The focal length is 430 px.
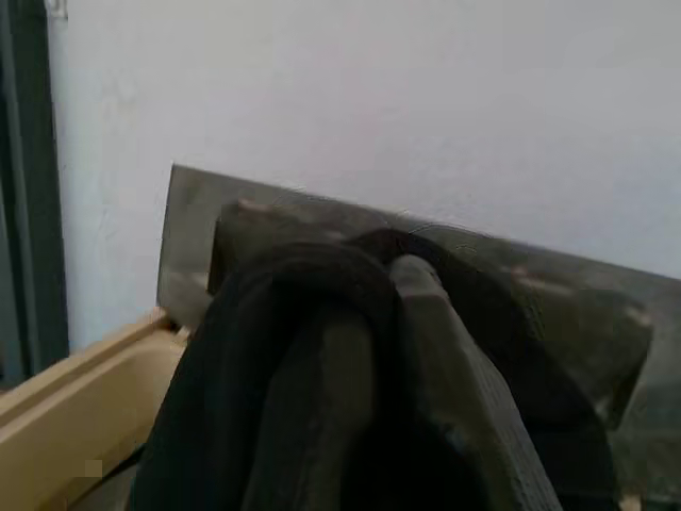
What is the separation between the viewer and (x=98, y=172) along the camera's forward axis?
23.33 inches

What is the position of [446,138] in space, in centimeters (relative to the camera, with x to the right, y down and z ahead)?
(10.2, -10.6, 41.2)

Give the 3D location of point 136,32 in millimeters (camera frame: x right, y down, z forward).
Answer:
(-241, -260, 517)

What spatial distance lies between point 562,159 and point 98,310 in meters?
0.633

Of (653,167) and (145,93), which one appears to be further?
(145,93)

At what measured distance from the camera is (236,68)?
0.476m

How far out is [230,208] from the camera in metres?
0.353

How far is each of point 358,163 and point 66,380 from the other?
32.4cm

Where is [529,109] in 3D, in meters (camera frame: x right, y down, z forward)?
(0.166, -0.124, 0.379)

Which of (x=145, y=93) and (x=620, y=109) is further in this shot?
(x=145, y=93)

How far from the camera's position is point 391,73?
41.6 cm

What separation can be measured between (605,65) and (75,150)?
634mm

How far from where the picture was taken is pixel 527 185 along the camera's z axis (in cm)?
39.3

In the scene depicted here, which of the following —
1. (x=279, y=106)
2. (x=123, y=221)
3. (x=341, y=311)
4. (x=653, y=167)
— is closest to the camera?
(x=341, y=311)

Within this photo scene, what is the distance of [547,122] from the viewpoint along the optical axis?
37.6cm

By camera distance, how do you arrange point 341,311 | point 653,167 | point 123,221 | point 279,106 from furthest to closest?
point 123,221 → point 279,106 → point 653,167 → point 341,311

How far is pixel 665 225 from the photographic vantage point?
13.95 inches

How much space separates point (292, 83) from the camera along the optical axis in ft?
1.497

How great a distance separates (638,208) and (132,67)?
0.565 metres

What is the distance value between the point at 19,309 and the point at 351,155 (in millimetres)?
586

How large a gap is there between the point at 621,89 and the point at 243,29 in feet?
1.198

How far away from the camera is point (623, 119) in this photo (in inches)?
13.98

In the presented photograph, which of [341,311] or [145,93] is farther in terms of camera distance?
[145,93]
